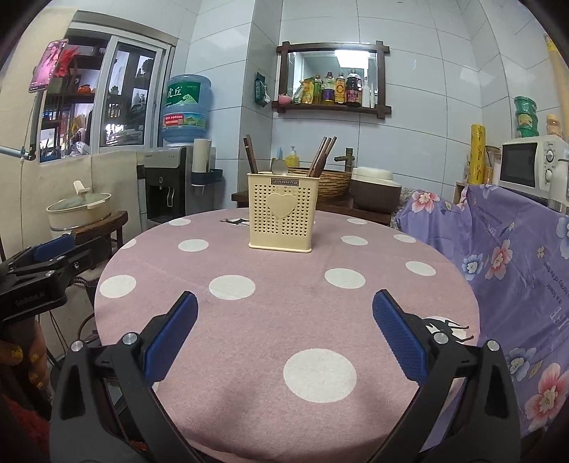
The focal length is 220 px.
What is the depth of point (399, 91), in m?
1.06
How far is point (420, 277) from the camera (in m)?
0.36
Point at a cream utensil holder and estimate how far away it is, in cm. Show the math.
Position in the image: (281, 201)
Edge pixels: (276, 250), (283, 175)
Apparent size = sqrt((283 - 276)^2 + (250 - 175)^2) = 75 px
Real size ≈ 15.6 cm
Distance from the camera = focal length * real size / apparent size = 220 * 15.6 / 75 = 45.8 cm
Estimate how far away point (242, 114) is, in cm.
107.3
